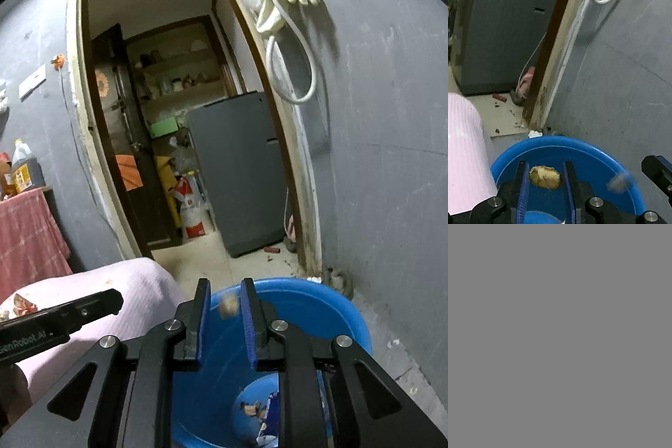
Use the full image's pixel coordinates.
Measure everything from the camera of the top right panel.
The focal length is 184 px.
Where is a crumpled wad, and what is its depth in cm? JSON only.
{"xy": [545, 177], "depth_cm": 11.6}
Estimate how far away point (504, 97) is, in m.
1.19
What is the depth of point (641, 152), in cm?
60.4
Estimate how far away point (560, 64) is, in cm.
80.1
